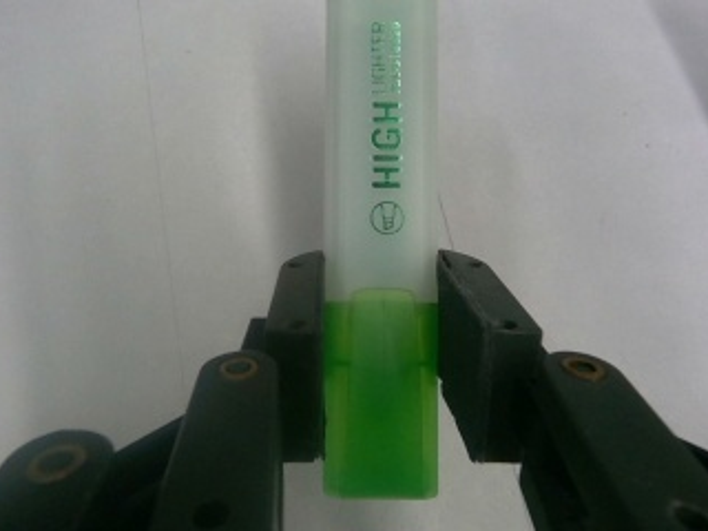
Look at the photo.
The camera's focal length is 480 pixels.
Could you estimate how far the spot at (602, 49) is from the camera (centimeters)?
18.5 cm or so.
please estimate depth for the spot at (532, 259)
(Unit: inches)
Its depth is about 6.3 in.
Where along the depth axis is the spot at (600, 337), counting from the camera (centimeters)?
That's 15.5 cm.
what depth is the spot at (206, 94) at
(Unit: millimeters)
I'd say 169 mm.
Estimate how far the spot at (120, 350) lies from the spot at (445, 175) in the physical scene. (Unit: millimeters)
Just about 120 mm.
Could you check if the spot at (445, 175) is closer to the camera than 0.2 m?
yes
